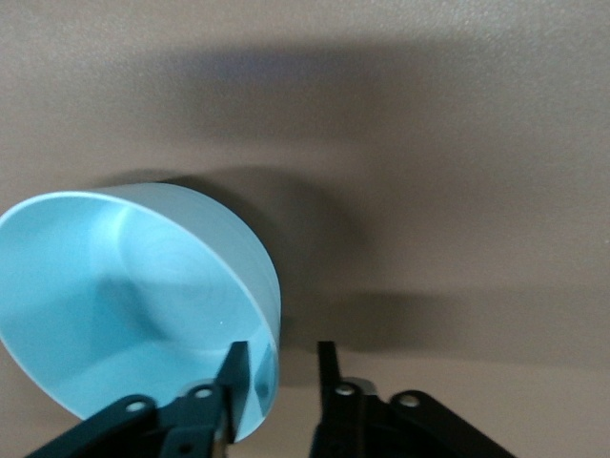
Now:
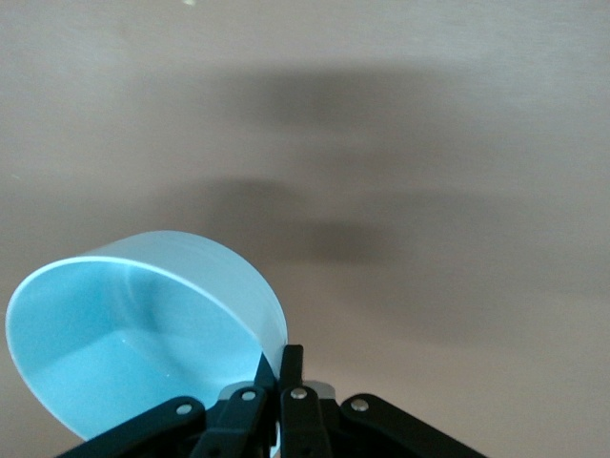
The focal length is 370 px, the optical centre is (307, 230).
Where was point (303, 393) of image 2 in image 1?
on the gripper
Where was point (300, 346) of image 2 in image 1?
on the gripper
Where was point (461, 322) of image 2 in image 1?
[421, 298]
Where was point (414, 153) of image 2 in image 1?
out of view
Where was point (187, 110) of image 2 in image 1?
out of view
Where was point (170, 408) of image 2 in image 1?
on the gripper
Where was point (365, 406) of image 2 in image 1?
on the gripper
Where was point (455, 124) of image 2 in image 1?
out of view
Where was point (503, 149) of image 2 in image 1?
out of view
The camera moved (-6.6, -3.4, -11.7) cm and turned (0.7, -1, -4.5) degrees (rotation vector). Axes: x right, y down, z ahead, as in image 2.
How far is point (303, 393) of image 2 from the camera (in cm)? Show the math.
Same point in image 1: it moves with the camera, so can't triangulate
Estimated depth: about 11.7 cm
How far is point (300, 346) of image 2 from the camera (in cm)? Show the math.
Same point in image 1: it moves with the camera, so can't triangulate
Estimated depth: about 15.7 cm
